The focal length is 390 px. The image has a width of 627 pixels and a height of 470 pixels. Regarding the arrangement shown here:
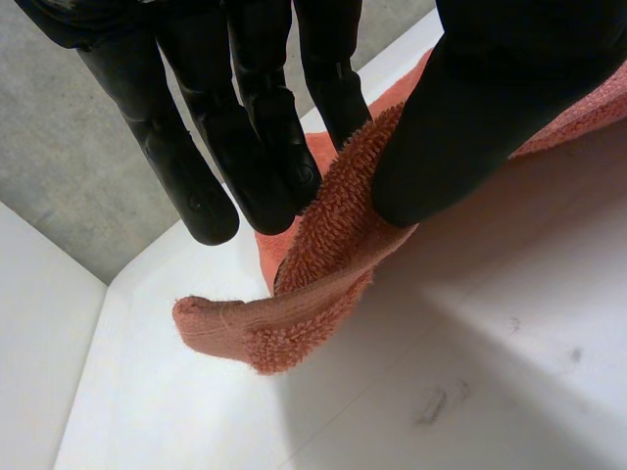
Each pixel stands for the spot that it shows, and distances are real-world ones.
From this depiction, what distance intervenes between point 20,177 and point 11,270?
0.169 m

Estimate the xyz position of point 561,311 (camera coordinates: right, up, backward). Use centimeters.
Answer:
(10.6, -3.2, -16.4)

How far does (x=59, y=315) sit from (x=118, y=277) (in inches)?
5.84

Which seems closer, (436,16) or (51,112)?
(51,112)

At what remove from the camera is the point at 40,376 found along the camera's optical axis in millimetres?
395

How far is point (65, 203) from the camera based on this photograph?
1.945ft

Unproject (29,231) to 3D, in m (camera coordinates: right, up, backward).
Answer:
(-0.419, 0.010, -0.560)

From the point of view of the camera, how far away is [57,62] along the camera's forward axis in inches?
21.13

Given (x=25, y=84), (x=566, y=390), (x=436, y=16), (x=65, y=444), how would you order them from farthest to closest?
1. (x=436, y=16)
2. (x=25, y=84)
3. (x=65, y=444)
4. (x=566, y=390)

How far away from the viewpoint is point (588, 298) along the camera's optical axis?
0.163 m

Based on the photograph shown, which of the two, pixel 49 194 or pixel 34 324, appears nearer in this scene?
pixel 34 324

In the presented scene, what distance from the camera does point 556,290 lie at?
0.562ft

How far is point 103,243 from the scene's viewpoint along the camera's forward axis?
0.631m

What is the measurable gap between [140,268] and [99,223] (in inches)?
4.40

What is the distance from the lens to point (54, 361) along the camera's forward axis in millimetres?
423

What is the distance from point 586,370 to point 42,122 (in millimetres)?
679

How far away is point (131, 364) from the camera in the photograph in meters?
0.386

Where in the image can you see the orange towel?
(323, 255)
